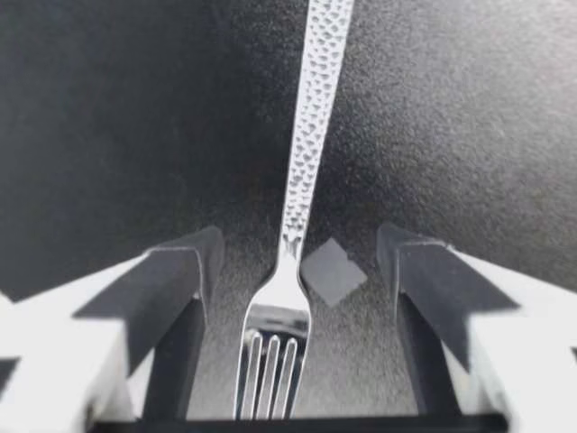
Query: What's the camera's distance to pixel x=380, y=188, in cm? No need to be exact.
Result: around 21cm
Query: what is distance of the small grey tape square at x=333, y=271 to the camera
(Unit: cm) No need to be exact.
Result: around 21cm
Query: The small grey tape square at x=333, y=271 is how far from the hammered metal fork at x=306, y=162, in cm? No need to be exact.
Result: around 4cm
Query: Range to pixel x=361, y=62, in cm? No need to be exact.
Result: around 20cm
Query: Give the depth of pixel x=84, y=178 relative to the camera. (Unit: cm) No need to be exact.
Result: around 21cm
